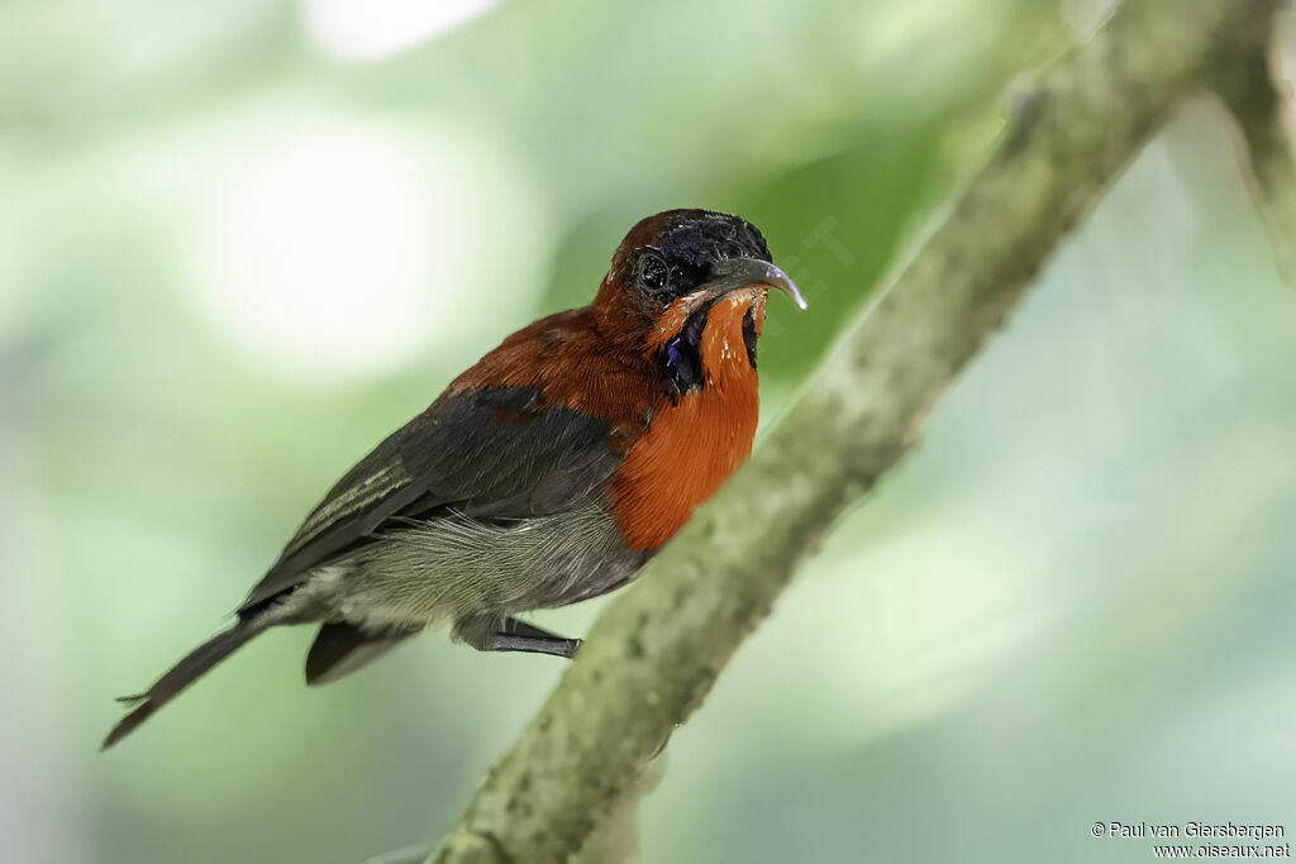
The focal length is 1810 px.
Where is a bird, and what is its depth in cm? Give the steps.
Location: (533, 468)
Endpoints: (108, 743), (787, 276)
Size in pixels = sqrt((787 - 108)^2 + (743 - 276)^2) = 824 px
Real size ≈ 9.6 cm
Distance from the camera = focal length * real size / size in pixels = 1810 * 9.6 / 824 = 21.1 cm
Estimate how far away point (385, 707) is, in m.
0.26
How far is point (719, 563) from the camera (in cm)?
17.8
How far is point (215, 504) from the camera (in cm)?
26.4
